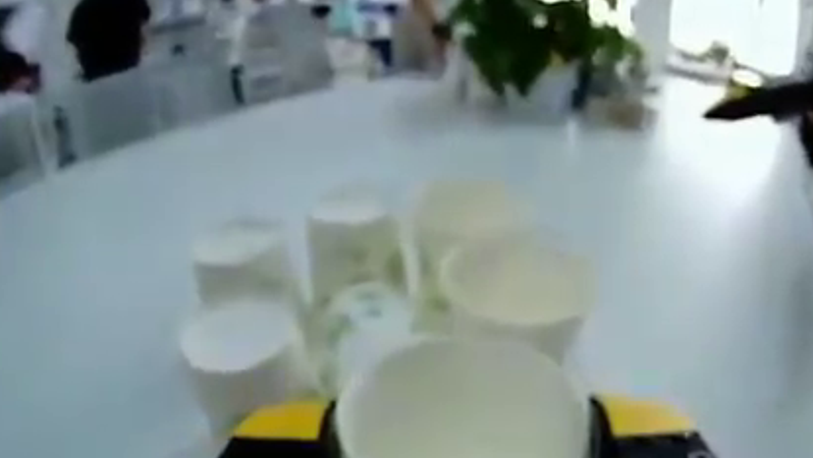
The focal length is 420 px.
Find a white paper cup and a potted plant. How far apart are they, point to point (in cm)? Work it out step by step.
White paper cup: at (509, 286), depth: about 19.4 cm
Potted plant: at (535, 46), depth: about 70.8 cm
Gap across the image: about 37.5 cm
Depth gap = 70.8 - 19.4 = 51.4 cm
Distance = sqrt(gap across the image^2 + depth gap^2) = sqrt(37.5^2 + 51.4^2) = 63.6 cm
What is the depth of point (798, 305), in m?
0.28
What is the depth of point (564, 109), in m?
0.82
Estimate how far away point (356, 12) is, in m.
4.72
